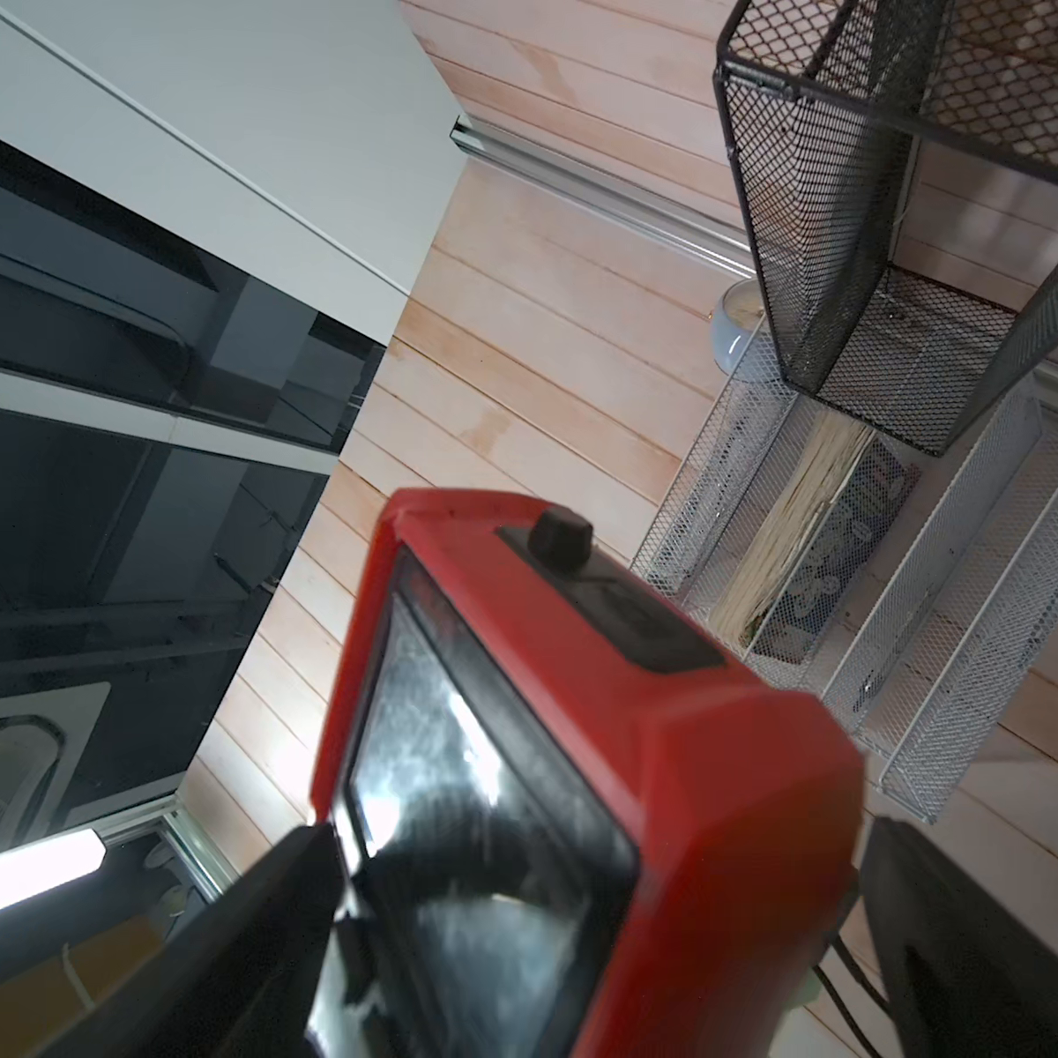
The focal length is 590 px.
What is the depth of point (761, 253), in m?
0.29
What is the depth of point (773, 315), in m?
0.36
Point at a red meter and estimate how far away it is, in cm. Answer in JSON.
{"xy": [518, 799], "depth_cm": 6.7}
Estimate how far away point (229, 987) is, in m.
0.07
